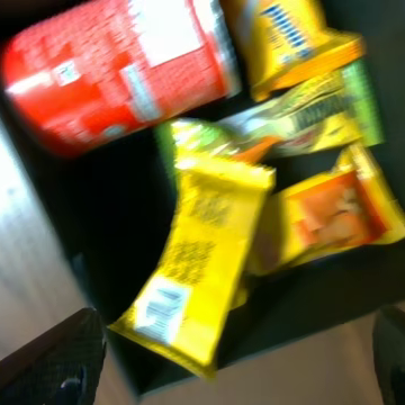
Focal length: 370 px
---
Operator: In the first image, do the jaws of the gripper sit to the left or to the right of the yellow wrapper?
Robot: left
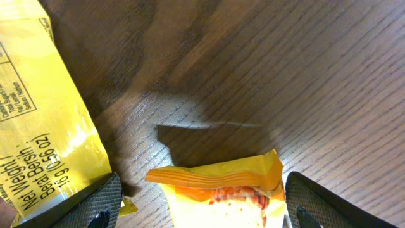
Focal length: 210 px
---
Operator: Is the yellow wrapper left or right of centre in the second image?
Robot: left
